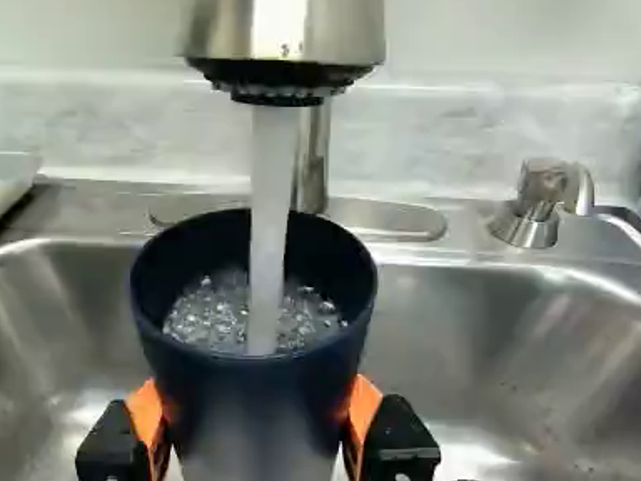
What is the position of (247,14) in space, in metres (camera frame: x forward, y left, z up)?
(0.090, 0.016, 0.046)

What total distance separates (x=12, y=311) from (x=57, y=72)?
239mm

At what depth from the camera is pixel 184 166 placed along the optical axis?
1.390 feet

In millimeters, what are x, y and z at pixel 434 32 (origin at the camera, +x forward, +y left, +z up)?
(407, -96, 177)

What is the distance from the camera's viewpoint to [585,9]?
1.326 ft

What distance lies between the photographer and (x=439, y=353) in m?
0.376

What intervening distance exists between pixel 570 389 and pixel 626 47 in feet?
0.990

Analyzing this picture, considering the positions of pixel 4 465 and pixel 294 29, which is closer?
pixel 294 29

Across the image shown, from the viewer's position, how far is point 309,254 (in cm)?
14.1

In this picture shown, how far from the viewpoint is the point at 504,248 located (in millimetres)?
364

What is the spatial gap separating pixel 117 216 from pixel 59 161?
5.02 inches

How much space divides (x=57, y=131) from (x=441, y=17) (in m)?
0.379

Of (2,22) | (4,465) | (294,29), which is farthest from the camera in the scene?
(2,22)

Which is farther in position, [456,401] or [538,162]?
[456,401]

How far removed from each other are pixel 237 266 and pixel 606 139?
421mm

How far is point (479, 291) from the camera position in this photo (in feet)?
1.152

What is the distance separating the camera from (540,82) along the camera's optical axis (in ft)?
1.379

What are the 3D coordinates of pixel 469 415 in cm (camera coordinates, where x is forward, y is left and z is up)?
(40.1, -14.8, -17.5)

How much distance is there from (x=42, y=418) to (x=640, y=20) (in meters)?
0.654

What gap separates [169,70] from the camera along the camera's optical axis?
397mm

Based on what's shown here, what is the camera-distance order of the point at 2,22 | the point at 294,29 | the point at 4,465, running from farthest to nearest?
the point at 2,22 → the point at 4,465 → the point at 294,29

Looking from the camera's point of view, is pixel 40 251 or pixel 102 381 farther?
pixel 102 381

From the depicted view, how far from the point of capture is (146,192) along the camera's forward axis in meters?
0.395
